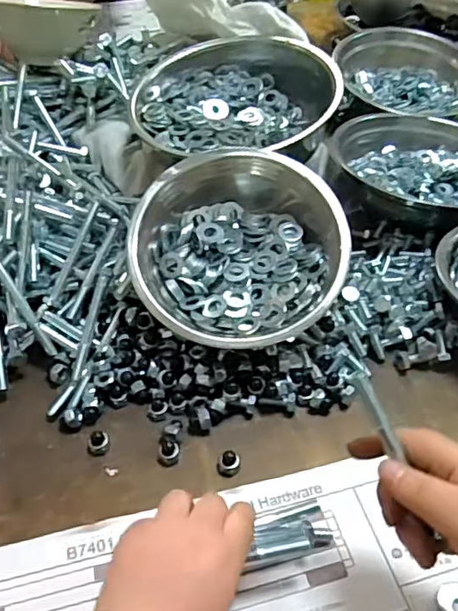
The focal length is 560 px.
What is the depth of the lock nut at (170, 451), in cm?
44.1
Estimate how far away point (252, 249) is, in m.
0.47
